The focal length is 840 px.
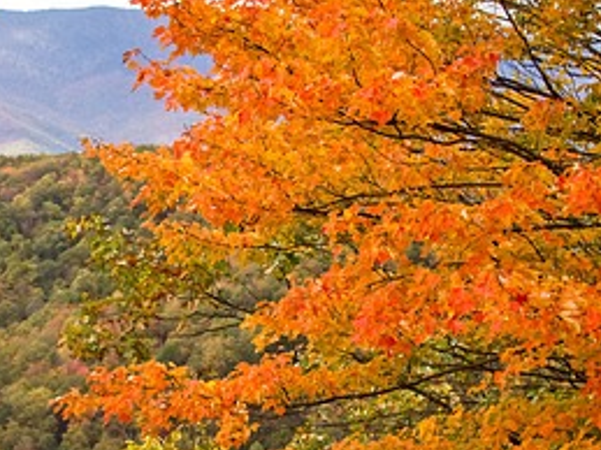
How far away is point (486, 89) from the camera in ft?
13.6

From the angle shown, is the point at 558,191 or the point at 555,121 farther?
the point at 555,121

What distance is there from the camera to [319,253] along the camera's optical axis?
222 inches

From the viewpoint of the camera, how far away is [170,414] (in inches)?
176

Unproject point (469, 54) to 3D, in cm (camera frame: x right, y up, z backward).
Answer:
(75, 78, -414)

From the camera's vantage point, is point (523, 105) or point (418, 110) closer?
point (418, 110)

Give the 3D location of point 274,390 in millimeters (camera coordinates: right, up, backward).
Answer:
(-147, -915, -4583)

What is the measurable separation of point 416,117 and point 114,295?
9.86 feet

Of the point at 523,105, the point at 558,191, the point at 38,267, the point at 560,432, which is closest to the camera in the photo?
the point at 558,191

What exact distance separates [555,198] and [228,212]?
1487 millimetres

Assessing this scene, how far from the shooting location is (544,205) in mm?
3598

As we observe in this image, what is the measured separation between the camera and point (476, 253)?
3500 millimetres

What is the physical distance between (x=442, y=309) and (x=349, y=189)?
0.87 meters

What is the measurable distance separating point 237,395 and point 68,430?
147 ft

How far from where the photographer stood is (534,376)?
5.18 metres

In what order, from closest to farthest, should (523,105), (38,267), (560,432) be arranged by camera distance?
1. (560,432)
2. (523,105)
3. (38,267)

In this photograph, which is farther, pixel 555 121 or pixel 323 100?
pixel 555 121

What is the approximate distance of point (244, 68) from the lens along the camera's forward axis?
461cm

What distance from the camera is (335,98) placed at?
3.68 meters

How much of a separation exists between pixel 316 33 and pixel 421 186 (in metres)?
0.92

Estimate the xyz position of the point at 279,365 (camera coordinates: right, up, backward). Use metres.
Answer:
(-0.13, -0.80, -4.74)

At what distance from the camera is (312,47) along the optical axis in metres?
4.23

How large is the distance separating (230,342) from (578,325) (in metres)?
35.5
